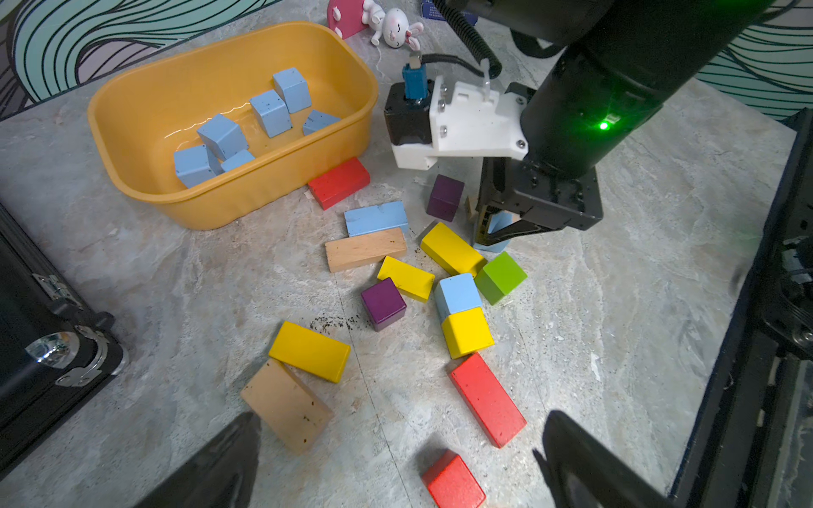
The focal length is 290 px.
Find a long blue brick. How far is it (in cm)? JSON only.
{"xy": [379, 217], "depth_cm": 28.6}
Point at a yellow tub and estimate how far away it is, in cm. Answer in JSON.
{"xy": [148, 111], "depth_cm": 29.5}
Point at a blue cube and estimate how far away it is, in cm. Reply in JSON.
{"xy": [272, 115], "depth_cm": 31.5}
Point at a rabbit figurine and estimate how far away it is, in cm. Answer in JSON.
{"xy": [391, 25], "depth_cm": 39.3}
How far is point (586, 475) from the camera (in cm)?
7.3
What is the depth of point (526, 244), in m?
0.30
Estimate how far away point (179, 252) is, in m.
0.27
